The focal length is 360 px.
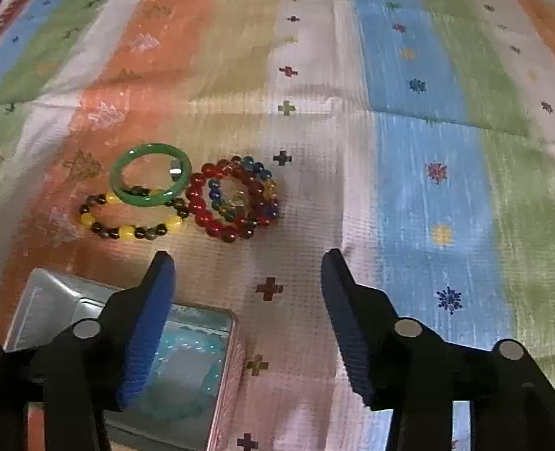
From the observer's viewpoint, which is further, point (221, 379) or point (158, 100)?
point (158, 100)

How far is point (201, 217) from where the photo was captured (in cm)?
28.7

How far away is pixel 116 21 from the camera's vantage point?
41.8 centimetres

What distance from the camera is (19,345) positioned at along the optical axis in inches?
7.17

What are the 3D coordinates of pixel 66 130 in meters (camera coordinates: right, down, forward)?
(-0.226, -0.096, 0.329)

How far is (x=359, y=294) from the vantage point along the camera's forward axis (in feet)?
0.319

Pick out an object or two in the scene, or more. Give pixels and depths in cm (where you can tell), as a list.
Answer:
- metal tin [216,406]: 16.6 cm
- red beaded bracelet [233,204]
- striped bedspread [430,155]: 30.9 cm
- pale blue bead bracelet [191,354]
- green bangle [150,177]
- yellow-and-brown bead bracelet [132,228]

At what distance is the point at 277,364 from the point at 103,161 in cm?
24.2

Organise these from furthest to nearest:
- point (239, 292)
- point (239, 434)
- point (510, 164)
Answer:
point (510, 164), point (239, 292), point (239, 434)

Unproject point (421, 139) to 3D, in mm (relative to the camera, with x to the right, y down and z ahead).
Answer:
(137, -77, 314)

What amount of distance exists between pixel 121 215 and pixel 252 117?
0.499 ft

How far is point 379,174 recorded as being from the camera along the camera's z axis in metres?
0.301

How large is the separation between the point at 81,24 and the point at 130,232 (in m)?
0.380

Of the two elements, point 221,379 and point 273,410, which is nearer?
point 221,379

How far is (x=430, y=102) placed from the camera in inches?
13.41

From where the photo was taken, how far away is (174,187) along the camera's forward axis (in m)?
0.294

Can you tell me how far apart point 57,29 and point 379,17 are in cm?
48.8

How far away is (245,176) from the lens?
30.2cm
